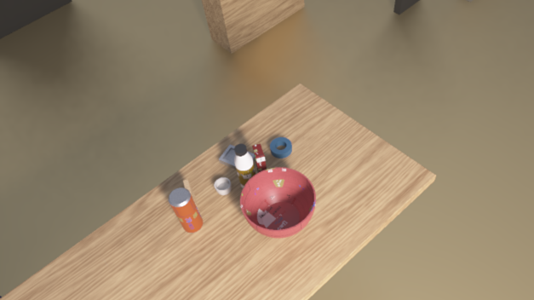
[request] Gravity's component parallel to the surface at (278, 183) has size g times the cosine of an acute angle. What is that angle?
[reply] 24 degrees
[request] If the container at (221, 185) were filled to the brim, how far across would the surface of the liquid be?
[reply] 3.8 centimeters
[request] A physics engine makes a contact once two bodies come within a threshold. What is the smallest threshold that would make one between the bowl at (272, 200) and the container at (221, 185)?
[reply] 8.4 centimeters
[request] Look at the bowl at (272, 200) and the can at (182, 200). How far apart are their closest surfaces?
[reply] 11.0 centimeters
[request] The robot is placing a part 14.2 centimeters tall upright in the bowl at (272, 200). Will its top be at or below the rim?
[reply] no
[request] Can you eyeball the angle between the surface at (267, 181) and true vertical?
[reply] 16 degrees
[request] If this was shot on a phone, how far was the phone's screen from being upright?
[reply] 50 degrees
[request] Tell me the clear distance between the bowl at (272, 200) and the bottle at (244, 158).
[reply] 3.3 centimeters
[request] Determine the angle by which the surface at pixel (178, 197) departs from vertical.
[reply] 90 degrees
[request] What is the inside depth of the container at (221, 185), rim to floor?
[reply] 1.7 centimeters
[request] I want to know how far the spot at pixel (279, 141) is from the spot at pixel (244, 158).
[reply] 18.9 centimeters
